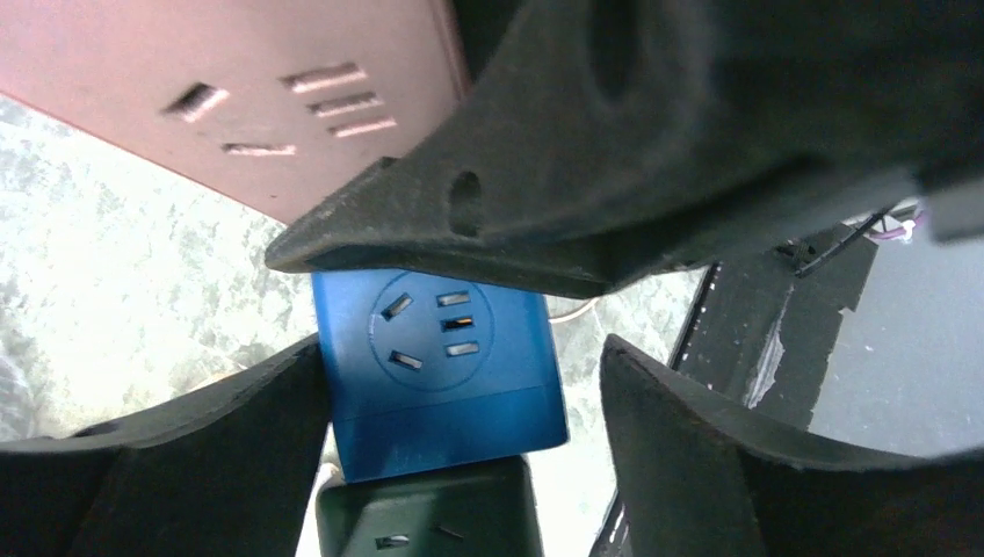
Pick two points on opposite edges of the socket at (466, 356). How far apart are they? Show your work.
Actual span ~ 5.5 cm
Edge pixels: (329, 379), (552, 342)
Span in pixels = sqrt((552 - 329)**2 + (379 - 342)**2) = 226 px
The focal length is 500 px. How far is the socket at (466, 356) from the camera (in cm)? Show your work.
Depth = focal length * actual span / span in pixels = 500 * 5.5 / 226 = 12.2 cm
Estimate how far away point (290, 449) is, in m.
0.11
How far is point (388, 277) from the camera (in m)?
0.12
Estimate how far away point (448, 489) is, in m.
0.12
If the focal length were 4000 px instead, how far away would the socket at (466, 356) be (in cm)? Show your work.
Depth = focal length * actual span / span in pixels = 4000 * 5.5 / 226 = 97.3 cm
